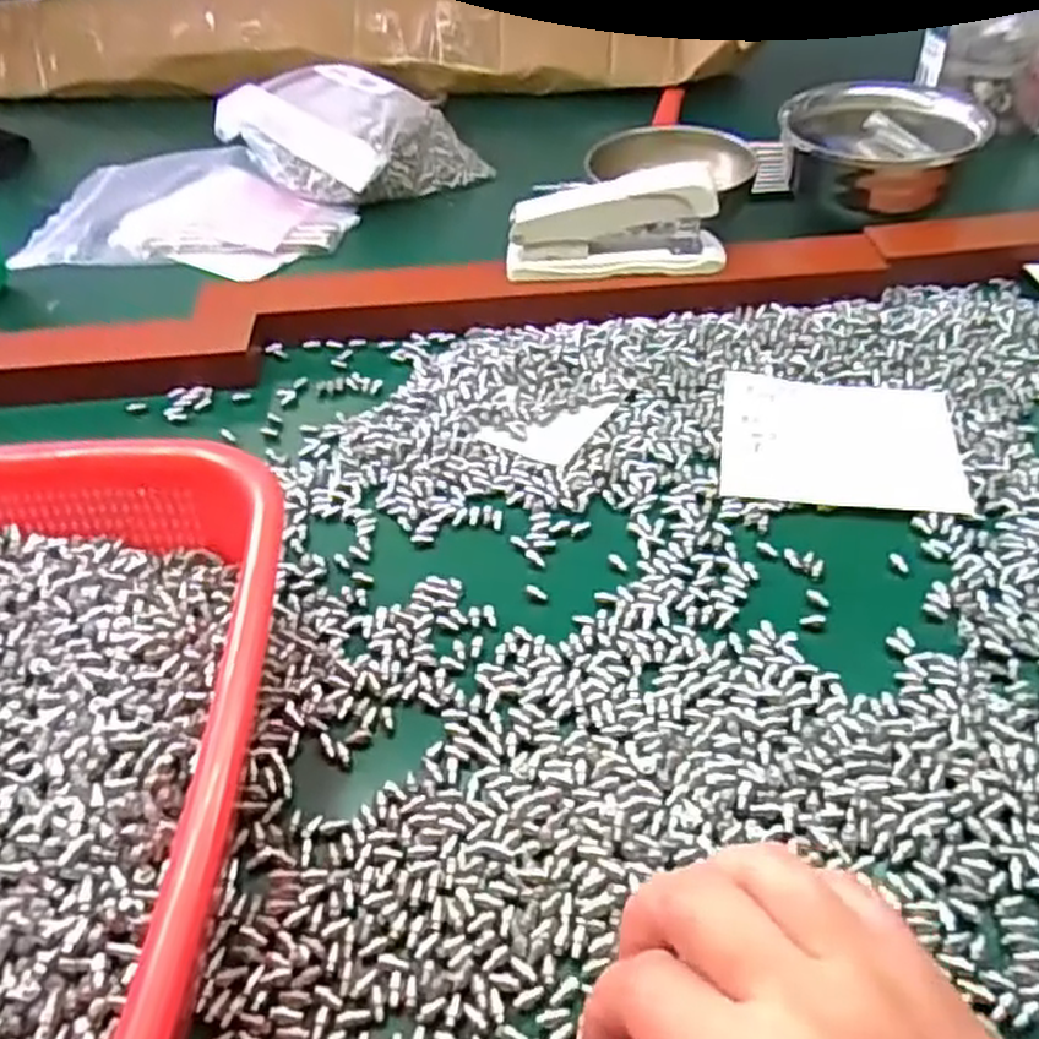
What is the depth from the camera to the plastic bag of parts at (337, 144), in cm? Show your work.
Edges: (215, 135), (457, 135)
Physical size across the line of sight ≈ 18.2 cm
Size in pixels = 457 - 215 = 242 px
Focal length ≈ 930 px
Depth = focal length × physical size / size in pixels = 930 × 18.2 / 242 = 69.9 cm
